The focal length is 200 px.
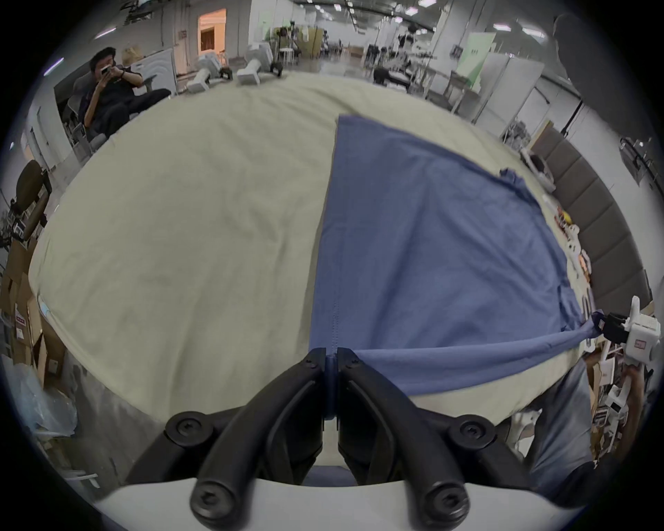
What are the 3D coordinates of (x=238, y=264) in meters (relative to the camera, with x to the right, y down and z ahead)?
(-0.078, -0.002, 0.152)

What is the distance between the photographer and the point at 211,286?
0.459 feet

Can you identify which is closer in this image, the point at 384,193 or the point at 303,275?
the point at 303,275

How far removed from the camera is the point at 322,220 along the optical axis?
0.186 m

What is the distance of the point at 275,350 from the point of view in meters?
0.129

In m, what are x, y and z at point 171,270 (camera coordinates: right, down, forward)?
(-0.144, 0.004, 0.138)

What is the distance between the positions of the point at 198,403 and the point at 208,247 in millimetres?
132

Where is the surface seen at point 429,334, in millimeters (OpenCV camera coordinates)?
(84, 58, 148)

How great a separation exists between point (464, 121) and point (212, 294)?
1.136 m

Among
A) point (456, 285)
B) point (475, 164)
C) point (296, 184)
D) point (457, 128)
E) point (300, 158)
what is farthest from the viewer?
point (457, 128)

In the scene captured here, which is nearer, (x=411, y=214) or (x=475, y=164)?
(x=411, y=214)

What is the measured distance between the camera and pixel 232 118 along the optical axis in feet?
0.917

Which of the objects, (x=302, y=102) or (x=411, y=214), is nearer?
(x=411, y=214)

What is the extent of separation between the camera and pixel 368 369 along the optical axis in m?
0.084

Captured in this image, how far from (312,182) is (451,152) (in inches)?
13.36

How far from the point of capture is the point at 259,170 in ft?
0.686

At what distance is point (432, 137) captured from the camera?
369 mm

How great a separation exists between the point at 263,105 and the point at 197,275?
0.403 meters

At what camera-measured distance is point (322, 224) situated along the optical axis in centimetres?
18.4

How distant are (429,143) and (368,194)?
255mm

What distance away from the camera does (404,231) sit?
0.194 metres

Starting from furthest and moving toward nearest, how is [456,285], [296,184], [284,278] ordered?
[296,184]
[456,285]
[284,278]

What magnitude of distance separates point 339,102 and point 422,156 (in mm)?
272
